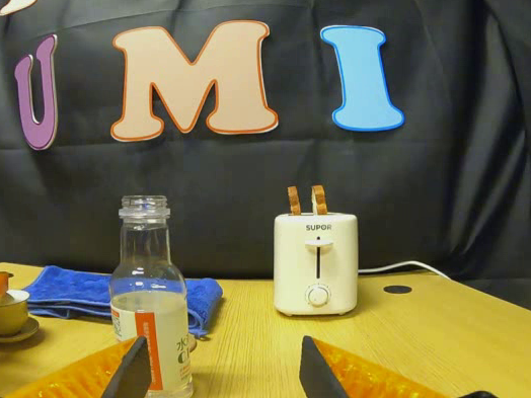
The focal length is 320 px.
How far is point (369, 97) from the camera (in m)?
0.64
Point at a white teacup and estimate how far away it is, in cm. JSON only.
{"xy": [0, 313], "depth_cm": 28.8}
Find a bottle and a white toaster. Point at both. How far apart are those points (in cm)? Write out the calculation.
Bottle: pixel (148, 288), depth ≈ 22.8 cm
White toaster: pixel (315, 237), depth ≈ 44.5 cm
Gap in the image plane ≈ 18.1 cm
Depth gap = 44.5 - 22.8 = 21.7 cm
Straight-line distance = sqrt(gap in the image plane^2 + depth gap^2) = sqrt(18.1^2 + 21.7^2) = 28.3 cm
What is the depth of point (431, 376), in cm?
23.2
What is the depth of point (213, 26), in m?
0.68
